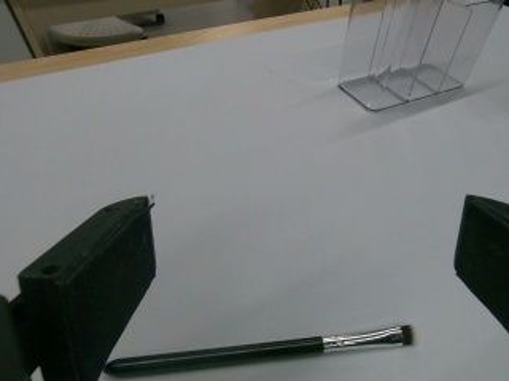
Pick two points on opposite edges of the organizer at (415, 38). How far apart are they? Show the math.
Physical size ~ 13.1 cm
Edges: (344, 55), (477, 55)
Apparent size = 477 - 344 = 133 px
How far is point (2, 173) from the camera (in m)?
0.248
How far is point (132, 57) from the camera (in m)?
0.422
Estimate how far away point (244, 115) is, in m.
0.310
